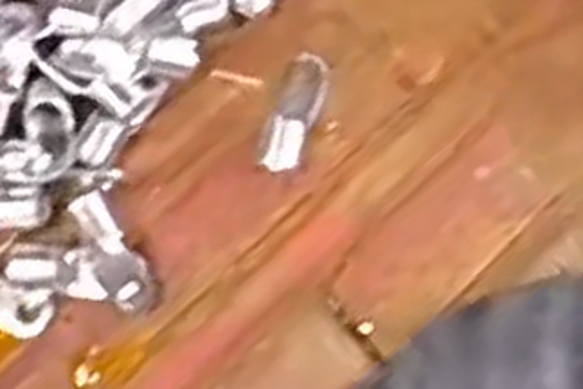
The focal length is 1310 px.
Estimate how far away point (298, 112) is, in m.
0.324
